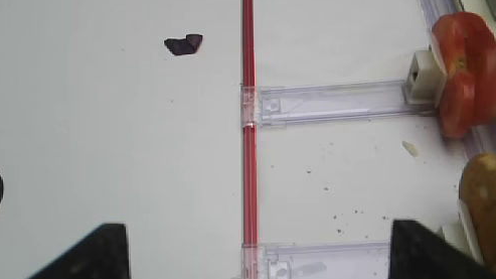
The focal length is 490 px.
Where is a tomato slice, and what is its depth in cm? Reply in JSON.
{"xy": [457, 102], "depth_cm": 33.8}
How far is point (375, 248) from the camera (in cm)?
33.5
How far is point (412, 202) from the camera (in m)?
0.350
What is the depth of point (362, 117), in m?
0.394
